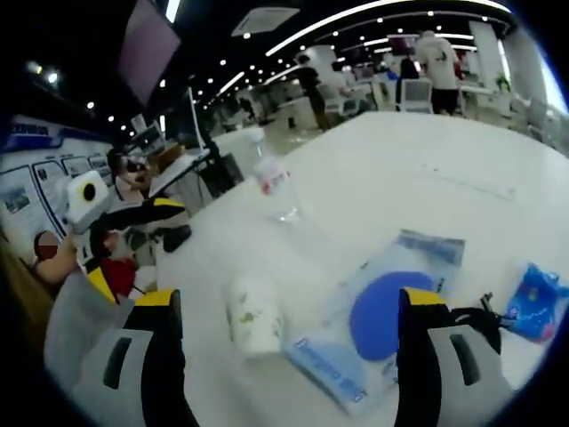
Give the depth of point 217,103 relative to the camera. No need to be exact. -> Somewhere near 440 cm.
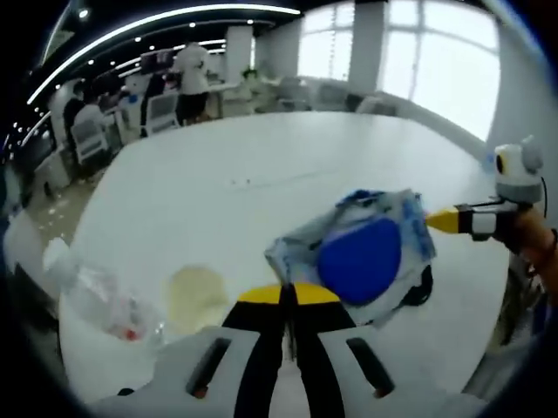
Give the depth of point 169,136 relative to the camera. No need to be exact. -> Somewhere near 65 cm.
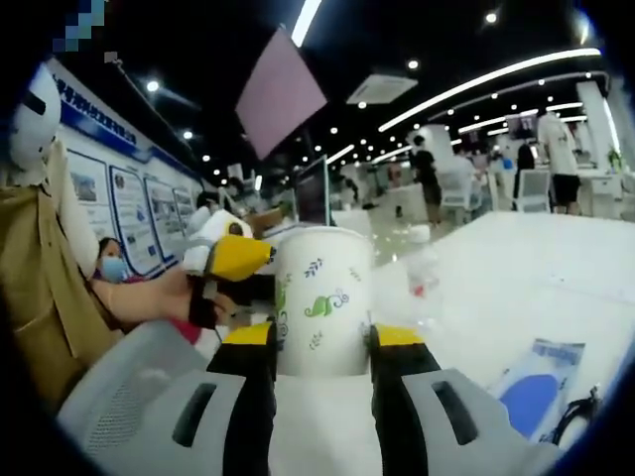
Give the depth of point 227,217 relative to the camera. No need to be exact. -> Somewhere near 23 cm.
